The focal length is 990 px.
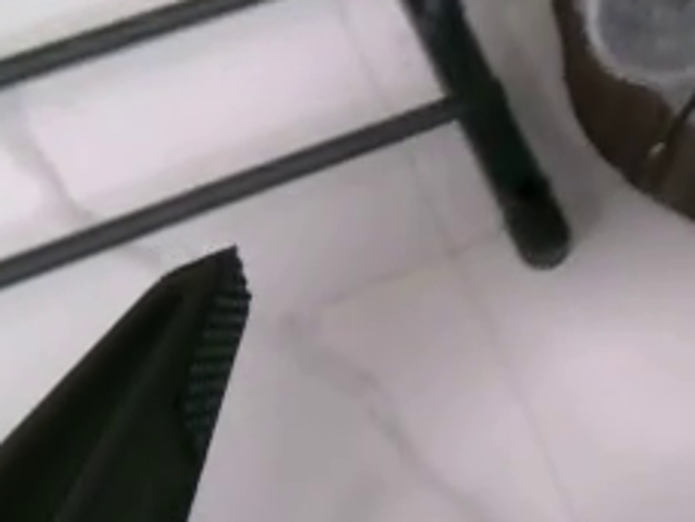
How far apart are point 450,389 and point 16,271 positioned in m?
0.314

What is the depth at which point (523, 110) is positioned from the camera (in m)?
0.757

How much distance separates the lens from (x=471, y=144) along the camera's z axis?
2.432ft

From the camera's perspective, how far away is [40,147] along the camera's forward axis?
0.771 m

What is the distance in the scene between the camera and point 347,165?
2.480ft

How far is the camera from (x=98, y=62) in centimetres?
78.7

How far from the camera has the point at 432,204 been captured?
742 mm

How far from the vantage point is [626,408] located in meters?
0.695

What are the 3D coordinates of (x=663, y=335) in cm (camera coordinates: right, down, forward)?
(23.9, 5.5, 70.7)

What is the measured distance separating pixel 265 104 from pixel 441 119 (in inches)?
5.23

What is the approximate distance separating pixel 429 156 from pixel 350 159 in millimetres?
59

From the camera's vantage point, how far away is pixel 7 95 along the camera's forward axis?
0.782 metres

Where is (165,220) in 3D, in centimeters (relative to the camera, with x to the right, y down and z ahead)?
(-12.3, -2.9, 74.4)

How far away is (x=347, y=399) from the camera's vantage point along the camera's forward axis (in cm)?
70.6

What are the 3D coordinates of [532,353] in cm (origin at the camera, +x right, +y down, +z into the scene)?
(13.9, 6.8, 70.9)

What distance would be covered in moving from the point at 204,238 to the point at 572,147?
0.930 ft

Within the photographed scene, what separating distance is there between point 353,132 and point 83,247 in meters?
0.208

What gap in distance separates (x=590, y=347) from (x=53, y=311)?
0.382 m
